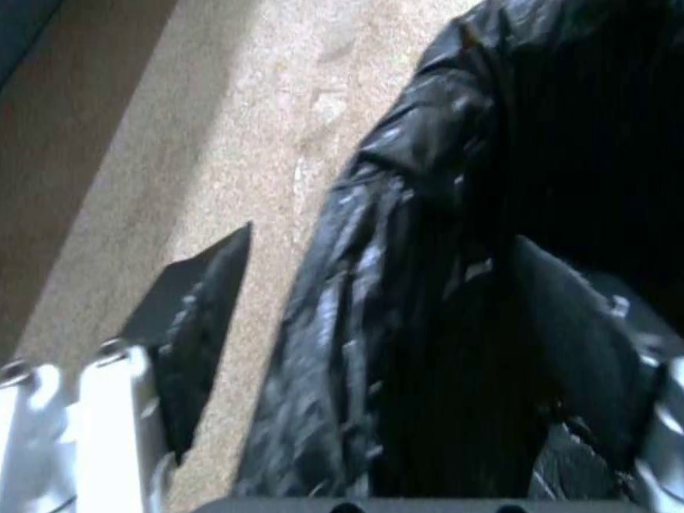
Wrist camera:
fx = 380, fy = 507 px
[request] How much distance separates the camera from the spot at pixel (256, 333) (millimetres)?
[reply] 393 mm
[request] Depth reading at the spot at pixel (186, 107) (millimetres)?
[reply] 549 mm
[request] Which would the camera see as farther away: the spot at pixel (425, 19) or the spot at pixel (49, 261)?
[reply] the spot at pixel (425, 19)
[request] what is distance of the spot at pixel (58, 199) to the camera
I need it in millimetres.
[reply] 501 mm
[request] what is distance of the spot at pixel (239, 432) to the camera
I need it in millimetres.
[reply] 354 mm
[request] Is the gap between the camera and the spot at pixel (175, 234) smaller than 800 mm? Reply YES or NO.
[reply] YES
